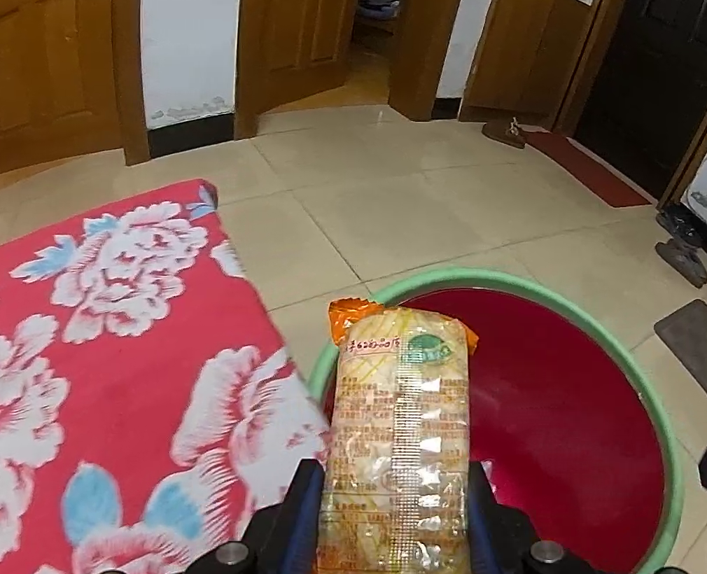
When the table seen at <52, 403> and the bin seen at <661, 417> are compared by distance to the camera, the closer is the table.
The depth of the snack packet seen at <399, 466> is ten centimetres.
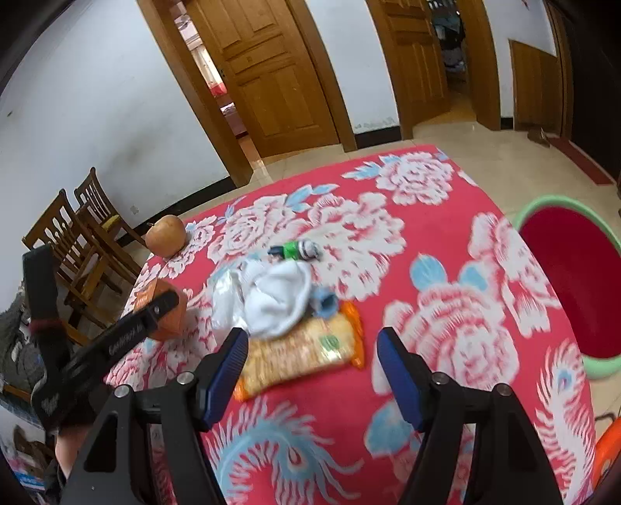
When the orange-edged snack packet seen at <299, 354> and the spot at <388, 335> are compared by distance to the camera, the closer is the spot at <388, 335>.
The depth of the white sock seen at <275, 303> is fifteen centimetres.
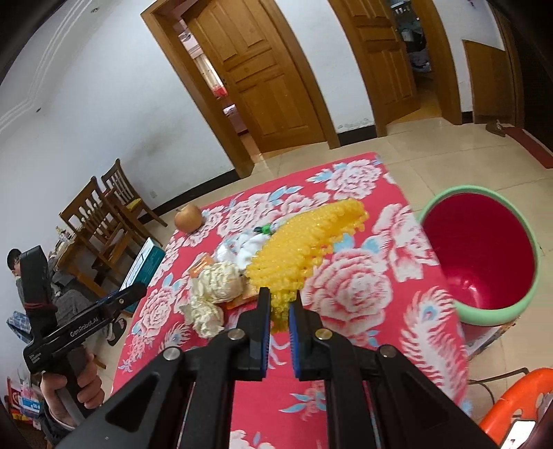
When the white wrapper seen at <245, 247> and the spot at <251, 168> are compared by distance to the camera, the closer is the white wrapper seen at <245, 247>.
The depth of the spot at <369, 257> is twenty-five centimetres.
